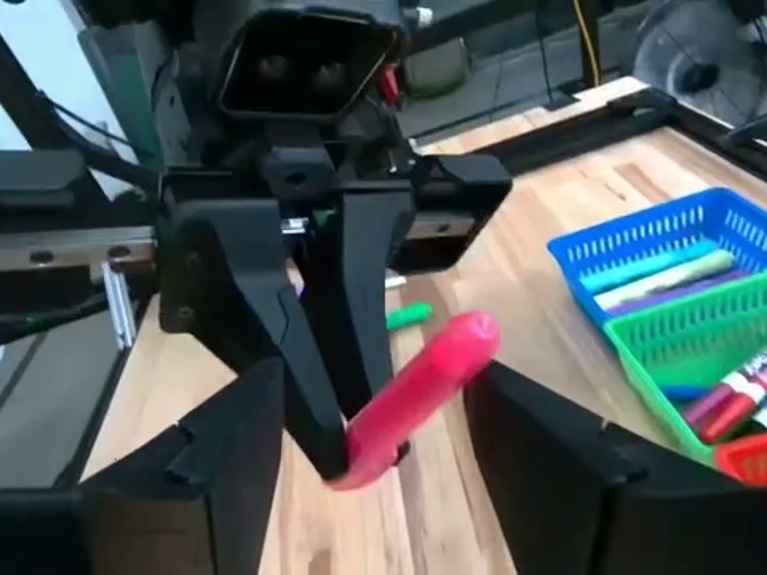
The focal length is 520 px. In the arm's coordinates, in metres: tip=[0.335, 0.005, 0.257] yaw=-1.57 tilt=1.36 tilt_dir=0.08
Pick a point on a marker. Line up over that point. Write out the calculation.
Marker: pixel (425, 396)
Where the gripper would land: (389, 395)
Offset right in the picture ≈ 0.009 m
Offset up in the picture ≈ -0.009 m
Picture right, in the arm's axes = (cos(yaw), sin(yaw)) = (cos(-1.57), sin(-1.57)) = (0.001, -1.000)
Picture up, in the arm's axes = (-sin(yaw), cos(yaw)) = (1.000, 0.001)
Move = offset right × picture right + offset up × picture up = 0.009 × (0.001, -1.000) + (-0.009) × (1.000, 0.001) = (-0.009, -0.009) m
New position = tip + move = (0.335, 0.005) + (-0.009, -0.009) = (0.326, -0.004) m
Length of the move = √((-0.009)² + (-0.009)²) = 0.013 m
Lined up to begin with (within 0.02 m)? 0.013 < 0.02, so yes
